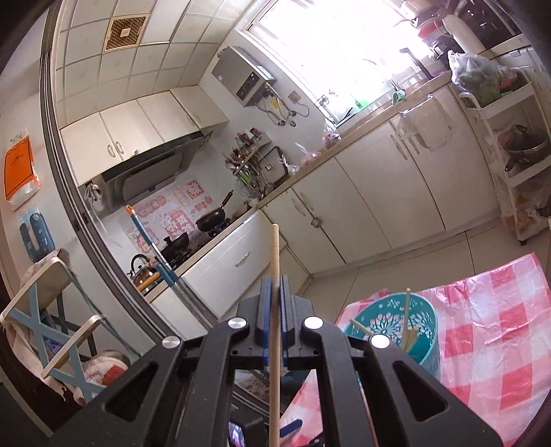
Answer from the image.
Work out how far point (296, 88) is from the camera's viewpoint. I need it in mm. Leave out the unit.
1413
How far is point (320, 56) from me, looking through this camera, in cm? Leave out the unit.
120.6
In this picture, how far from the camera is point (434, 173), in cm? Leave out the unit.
78.0
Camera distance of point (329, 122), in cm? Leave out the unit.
129.3
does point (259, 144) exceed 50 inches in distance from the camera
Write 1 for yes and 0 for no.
1
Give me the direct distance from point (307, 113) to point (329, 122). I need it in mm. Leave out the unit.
302
